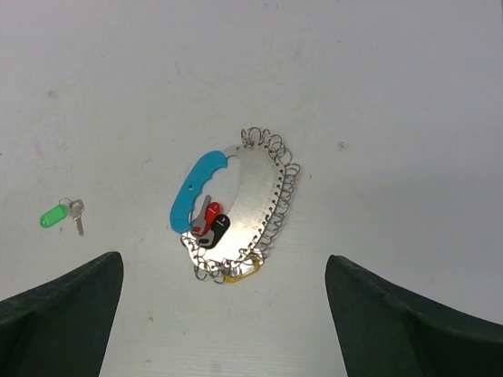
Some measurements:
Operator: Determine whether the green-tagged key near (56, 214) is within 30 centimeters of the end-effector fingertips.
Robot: No.
